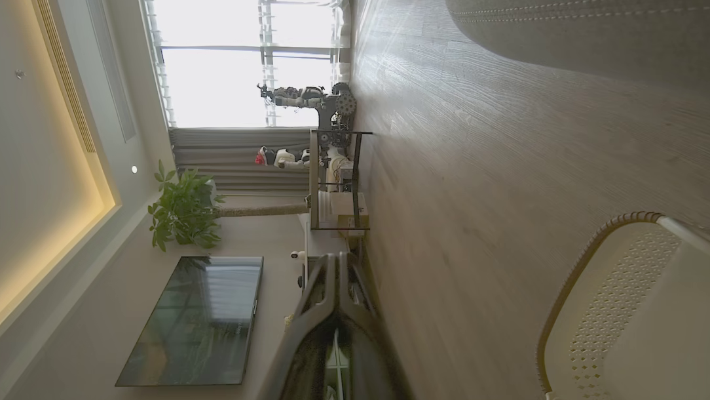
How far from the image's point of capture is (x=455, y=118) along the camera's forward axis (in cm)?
110.0

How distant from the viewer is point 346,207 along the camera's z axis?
8.301 ft

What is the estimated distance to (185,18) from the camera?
137.04 inches

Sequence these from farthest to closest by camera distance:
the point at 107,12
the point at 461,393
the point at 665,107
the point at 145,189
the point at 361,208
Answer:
the point at 145,189 → the point at 107,12 → the point at 361,208 → the point at 461,393 → the point at 665,107

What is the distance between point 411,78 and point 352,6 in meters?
2.264

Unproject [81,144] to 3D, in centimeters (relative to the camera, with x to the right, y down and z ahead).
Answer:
(-265.5, -54.0, 296.5)

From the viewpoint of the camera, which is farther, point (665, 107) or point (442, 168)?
point (442, 168)

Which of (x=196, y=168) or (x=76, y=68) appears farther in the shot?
(x=196, y=168)

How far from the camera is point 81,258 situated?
266.1cm

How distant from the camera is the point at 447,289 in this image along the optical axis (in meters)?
1.189

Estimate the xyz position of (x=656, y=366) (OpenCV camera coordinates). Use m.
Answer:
(0.376, 0.208, 0.407)

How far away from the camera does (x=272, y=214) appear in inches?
128.36

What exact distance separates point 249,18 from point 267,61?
46.0 centimetres

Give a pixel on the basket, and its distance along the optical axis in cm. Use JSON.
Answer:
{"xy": [643, 336], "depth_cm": 41.2}

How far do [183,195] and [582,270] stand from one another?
12.128 feet

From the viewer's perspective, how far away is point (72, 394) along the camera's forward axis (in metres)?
1.869

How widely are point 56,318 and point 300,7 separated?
3659 mm

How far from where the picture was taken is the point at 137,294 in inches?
102.73
